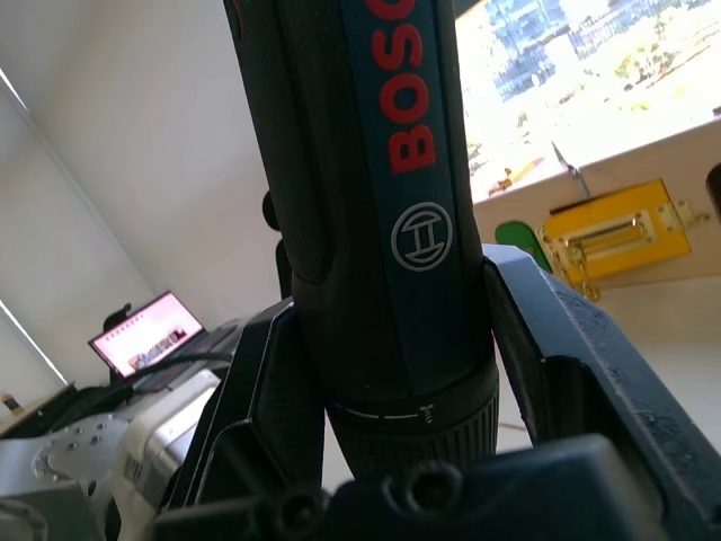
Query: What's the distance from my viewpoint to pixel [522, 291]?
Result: Around 6.8 centimeters.
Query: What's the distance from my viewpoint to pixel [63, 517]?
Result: Around 20.4 centimeters.
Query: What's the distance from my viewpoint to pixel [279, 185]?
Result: Around 6.9 centimeters.
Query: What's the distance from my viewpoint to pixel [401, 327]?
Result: Around 7.0 centimeters.
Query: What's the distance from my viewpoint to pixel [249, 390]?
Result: Around 6.6 centimeters.
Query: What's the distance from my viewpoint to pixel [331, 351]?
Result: Around 7.5 centimeters.
